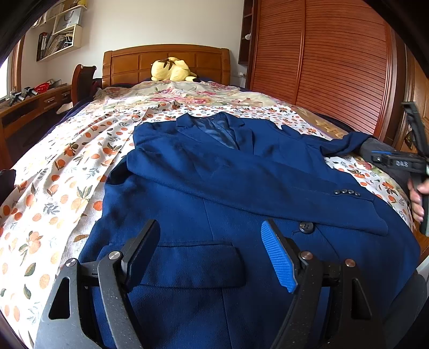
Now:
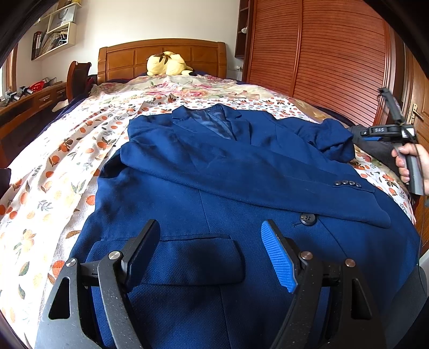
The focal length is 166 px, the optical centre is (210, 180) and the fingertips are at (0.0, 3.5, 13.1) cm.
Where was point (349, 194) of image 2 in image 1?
[348, 203]
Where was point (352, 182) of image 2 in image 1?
[351, 191]
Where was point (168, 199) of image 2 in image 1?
[173, 207]
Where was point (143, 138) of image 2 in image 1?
[149, 145]
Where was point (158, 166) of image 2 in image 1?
[164, 174]
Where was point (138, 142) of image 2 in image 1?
[144, 150]
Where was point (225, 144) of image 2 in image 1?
[228, 153]
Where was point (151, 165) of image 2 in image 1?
[157, 174]
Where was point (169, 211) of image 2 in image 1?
[175, 219]
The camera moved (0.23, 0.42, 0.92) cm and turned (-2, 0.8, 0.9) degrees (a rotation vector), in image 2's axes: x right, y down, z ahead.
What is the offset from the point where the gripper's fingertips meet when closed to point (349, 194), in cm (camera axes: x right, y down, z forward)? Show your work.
In image 1: (348, 203)
Lens distortion: too large to triangulate
Depth by eye ≈ 18.7 cm
Right of the camera ≈ 21.5 cm
Down from the camera ≈ 2.1 cm
Offset = (right, down, depth) - fingertips = (21.5, 2.1, 18.7) - (0.0, 3.5, 13.1) = (21.5, -1.4, 5.6) cm
If I closed now, would that point be between the fingertips? no
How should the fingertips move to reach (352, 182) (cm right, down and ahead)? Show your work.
In image 1: (351, 191)
Lens distortion: too large to triangulate
Depth by eye ≈ 20.2 cm
Right of the camera ≈ 24.0 cm
Down from the camera ≈ 0.3 cm
Offset = (right, down, depth) - fingertips = (24.0, 0.3, 20.2) - (0.0, 3.5, 13.1) = (24.0, -3.2, 7.1) cm
If I closed now, would that point be between the fingertips? no
